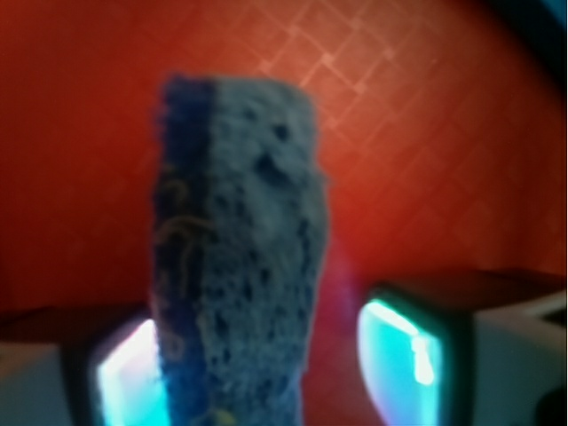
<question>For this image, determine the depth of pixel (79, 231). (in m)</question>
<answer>About 0.065 meters</answer>
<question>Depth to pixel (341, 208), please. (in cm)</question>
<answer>About 6.6 centimeters</answer>
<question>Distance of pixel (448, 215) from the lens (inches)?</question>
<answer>About 2.6 inches</answer>
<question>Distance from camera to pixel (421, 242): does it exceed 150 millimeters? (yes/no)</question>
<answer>No</answer>
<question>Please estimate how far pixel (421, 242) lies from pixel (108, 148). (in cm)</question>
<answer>About 7.4 centimeters</answer>
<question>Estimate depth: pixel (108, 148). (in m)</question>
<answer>About 0.062 meters</answer>
